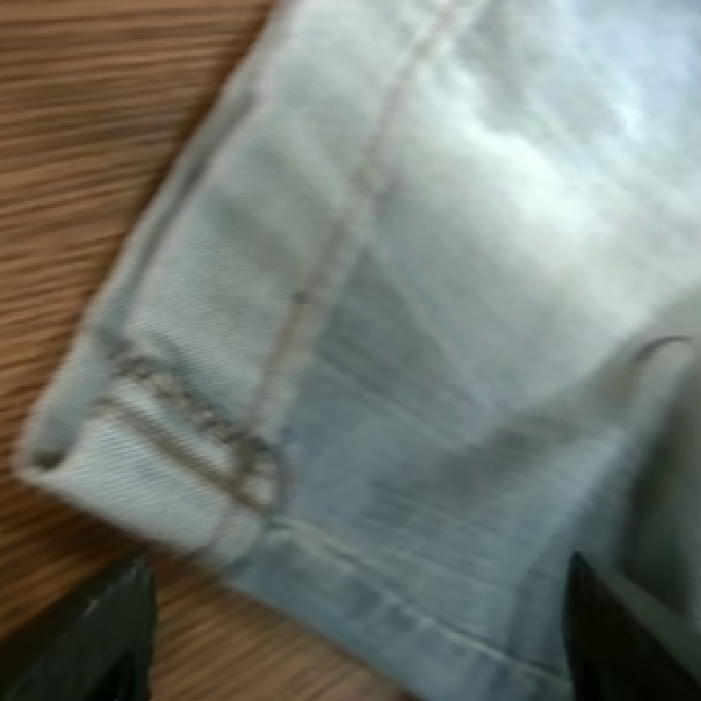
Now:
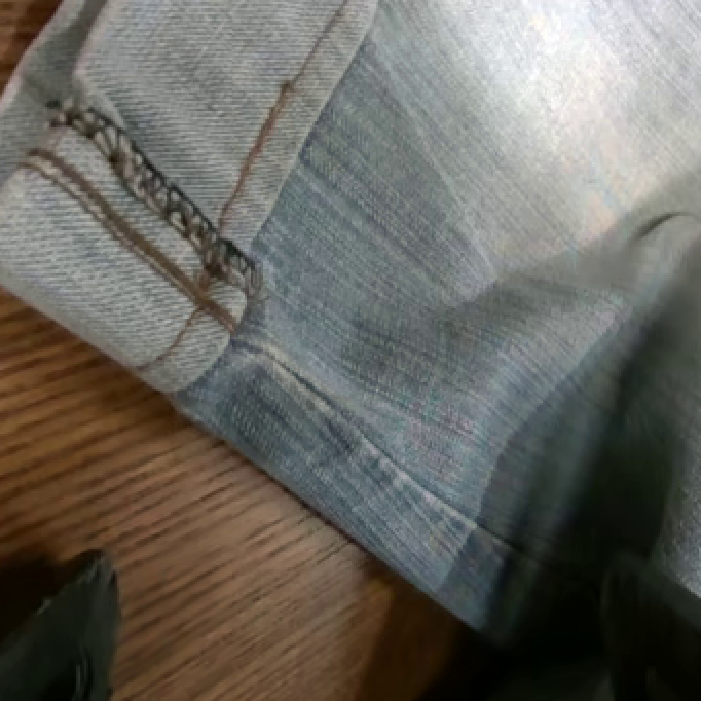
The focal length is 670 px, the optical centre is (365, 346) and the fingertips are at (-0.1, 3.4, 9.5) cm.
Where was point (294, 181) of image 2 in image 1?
[311, 373]
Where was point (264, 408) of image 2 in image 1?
[295, 575]
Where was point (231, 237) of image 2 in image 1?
[259, 432]
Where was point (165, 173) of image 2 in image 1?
[202, 391]
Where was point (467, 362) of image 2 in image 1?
[477, 507]
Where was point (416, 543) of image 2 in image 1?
[445, 678]
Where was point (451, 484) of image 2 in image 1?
[473, 619]
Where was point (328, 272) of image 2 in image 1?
[346, 443]
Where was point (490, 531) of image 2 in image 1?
[518, 657]
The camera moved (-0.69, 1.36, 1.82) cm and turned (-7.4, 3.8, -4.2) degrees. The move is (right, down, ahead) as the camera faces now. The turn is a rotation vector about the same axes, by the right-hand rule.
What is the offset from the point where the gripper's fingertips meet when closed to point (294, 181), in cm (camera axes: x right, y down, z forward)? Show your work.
Same point in image 1: (311, 373)
Lens distortion: small
Without the rotation = (311, 373) rotated by (7.4, -3.8, 4.2) degrees = (267, 280)
Shift in y = 280 − 181 = 99 px
Pixels from centre = 280 − 346 = -66 px
Depth = (focal length × move down − pixels from centre × move ahead) ÷ shift = (670 × 1.36 − (-66) × 1.82) ÷ 99 = (911.2 − (-120.12)) ÷ 99 = 1031.32 ÷ 99 = 10.4 cm
Right of the camera = (x − centre x) × depth ÷ focal length = (294 − 365) × 10.4 ÷ 670 = -1.1 cm
Down from the camera = (y − centre y) × depth ÷ focal length = (181 − 346) × 10.4 ÷ 670 = -2.6 cm
Offset = (right, down, depth) − fingertips = (-1.1, -2.6, 10.4) − (-0.1, 3.4, 9.5) = (-1.0, -6.0, 0.9) cm
Between the fingers? no
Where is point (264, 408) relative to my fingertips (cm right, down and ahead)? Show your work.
Same point in image 1: (295, 575)
Lens distortion: small
Without the rotation = (295, 575) rotated by (7.4, -3.8, 4.2) degrees = (240, 477)
Shift in y = 477 − 408 = 69 px
Pixels from centre = 477 − 346 = 131 px
Depth = (focal length × move down − pixels from centre × move ahead) ÷ shift = (670 × 1.36 − 131 × 1.82) ÷ 69 = (911.2 − 238.42) ÷ 69 = 672.78 ÷ 69 = 9.8 cm
Right of the camera = (x − centre x) × depth ÷ focal length = (264 − 365) × 9.8 ÷ 670 = -1.5 cm
Down from the camera = (y − centre y) × depth ÷ focal length = (408 − 346) × 9.8 ÷ 670 = 0.9 cm
Offset = (right, down, depth) − fingertips = (-1.5, 0.9, 9.8) − (-0.1, 3.4, 9.5) = (-1.4, -2.5, 0.3) cm
Between the fingers? no
